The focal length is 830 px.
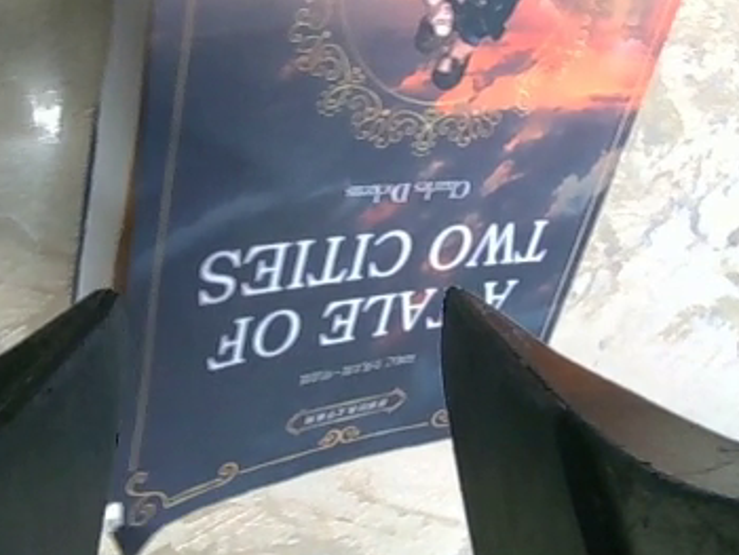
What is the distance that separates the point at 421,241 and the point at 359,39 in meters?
0.059

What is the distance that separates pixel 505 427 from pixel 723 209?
0.771ft

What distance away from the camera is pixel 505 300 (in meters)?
0.240

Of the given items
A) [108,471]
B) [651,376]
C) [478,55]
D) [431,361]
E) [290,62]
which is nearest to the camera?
[108,471]

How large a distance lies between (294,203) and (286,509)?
0.139 metres

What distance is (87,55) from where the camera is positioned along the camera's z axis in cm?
16.6

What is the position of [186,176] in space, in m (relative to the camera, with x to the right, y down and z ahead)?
(-0.036, -0.020, 0.159)

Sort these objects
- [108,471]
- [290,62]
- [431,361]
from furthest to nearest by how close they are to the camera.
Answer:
[431,361] → [290,62] → [108,471]

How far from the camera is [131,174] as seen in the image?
0.502 ft

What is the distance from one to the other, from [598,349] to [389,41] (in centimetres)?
18.7

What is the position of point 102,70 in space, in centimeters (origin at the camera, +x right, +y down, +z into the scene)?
(-5.7, -4.4, 16.9)

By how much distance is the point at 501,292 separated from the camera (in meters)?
0.235

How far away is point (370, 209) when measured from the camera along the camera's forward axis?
19.1 cm

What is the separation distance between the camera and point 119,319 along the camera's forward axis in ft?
0.451

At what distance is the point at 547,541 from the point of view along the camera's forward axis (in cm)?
9.2

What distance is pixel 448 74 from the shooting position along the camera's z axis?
18.3cm

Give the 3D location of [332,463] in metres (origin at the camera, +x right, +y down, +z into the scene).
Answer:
(-0.011, 0.051, 0.234)

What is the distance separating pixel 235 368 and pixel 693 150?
178mm

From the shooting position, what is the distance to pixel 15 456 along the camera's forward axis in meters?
0.087

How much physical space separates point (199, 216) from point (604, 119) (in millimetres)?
115

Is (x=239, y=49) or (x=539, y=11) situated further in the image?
(x=539, y=11)

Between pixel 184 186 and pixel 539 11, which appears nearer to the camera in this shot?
pixel 184 186
